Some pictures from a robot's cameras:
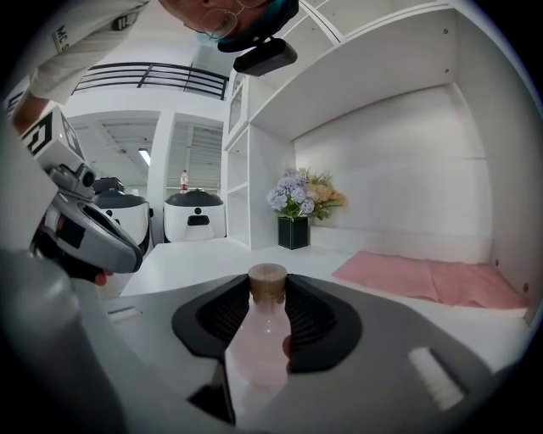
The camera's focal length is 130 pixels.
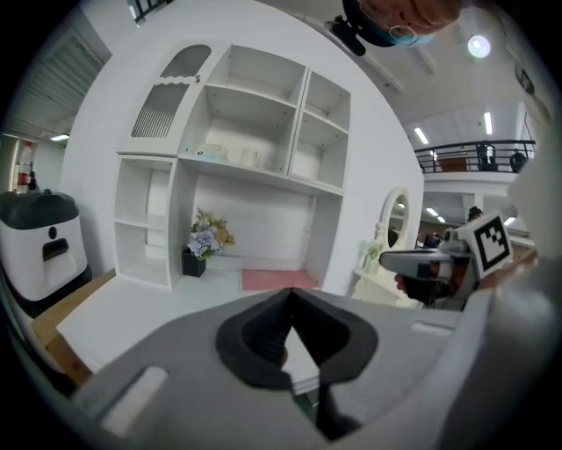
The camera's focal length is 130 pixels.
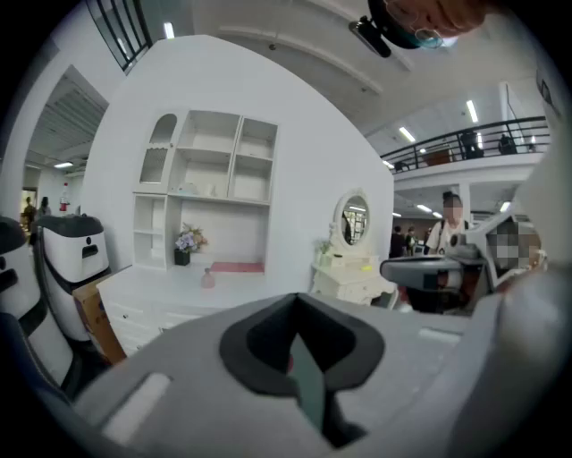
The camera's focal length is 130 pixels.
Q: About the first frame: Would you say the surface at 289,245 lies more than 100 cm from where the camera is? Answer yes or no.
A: No
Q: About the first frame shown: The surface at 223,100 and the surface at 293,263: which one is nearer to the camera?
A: The surface at 293,263
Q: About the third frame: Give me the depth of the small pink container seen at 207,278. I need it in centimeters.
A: ~65.2 cm
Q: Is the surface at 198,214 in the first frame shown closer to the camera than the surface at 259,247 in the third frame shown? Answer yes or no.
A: Yes
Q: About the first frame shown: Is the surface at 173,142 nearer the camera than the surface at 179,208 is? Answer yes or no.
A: No
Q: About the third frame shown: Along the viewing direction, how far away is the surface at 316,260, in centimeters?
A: ~132.0 cm
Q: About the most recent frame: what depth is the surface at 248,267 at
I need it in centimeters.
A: ~100.6 cm
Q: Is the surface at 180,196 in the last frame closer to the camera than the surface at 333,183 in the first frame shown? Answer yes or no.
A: No
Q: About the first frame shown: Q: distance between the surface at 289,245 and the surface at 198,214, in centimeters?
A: ~79.0 cm
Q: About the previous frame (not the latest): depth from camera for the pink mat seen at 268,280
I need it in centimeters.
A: ~65.4 cm
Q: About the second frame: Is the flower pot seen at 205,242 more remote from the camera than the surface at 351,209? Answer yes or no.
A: No
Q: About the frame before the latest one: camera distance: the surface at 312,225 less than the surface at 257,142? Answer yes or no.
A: No
